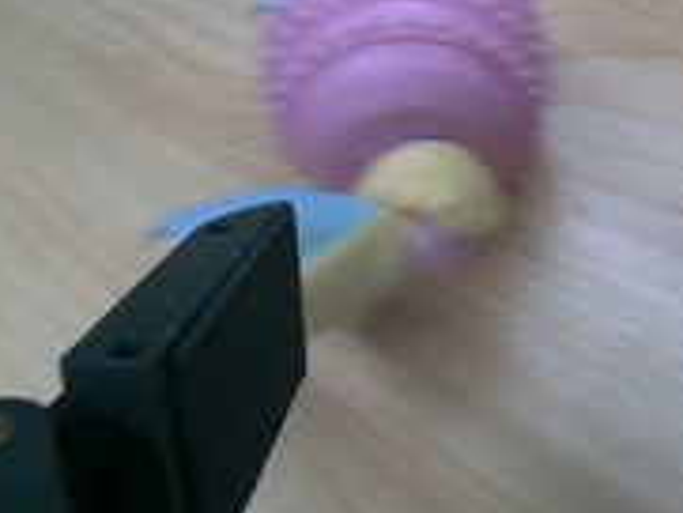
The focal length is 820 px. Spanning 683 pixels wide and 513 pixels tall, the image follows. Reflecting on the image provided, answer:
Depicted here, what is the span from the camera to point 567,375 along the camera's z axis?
157 millimetres

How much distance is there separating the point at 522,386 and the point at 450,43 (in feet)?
0.22

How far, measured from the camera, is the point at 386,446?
16.1 cm

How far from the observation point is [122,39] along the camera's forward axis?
0.23 metres

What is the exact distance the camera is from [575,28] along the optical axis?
193 millimetres

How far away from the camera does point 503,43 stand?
0.14 metres

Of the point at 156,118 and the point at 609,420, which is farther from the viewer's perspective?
the point at 156,118

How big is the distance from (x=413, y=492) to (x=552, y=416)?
0.03 meters

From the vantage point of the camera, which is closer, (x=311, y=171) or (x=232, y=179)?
(x=311, y=171)

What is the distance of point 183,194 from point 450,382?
0.260 feet

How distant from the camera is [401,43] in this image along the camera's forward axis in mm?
135

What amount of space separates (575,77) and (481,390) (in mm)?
79

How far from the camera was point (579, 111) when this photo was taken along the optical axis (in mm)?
183

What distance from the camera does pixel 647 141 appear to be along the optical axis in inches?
6.88

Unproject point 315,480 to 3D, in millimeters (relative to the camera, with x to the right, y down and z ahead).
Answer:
(-4, 43, 163)

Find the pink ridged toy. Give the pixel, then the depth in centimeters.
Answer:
(405, 73), 13.5 centimeters

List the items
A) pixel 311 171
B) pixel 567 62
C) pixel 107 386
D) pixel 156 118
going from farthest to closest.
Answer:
pixel 156 118 > pixel 567 62 > pixel 311 171 > pixel 107 386

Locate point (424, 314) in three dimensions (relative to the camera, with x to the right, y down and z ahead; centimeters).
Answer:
(1.8, 1.2, 17.1)
